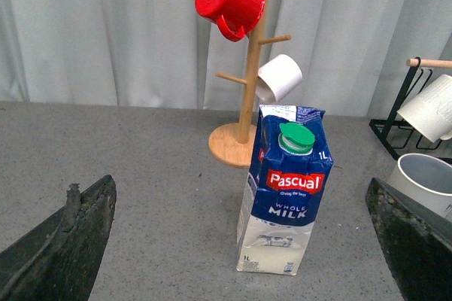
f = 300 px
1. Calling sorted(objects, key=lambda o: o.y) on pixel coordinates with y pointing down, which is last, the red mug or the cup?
the cup
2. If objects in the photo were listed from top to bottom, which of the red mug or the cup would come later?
the cup
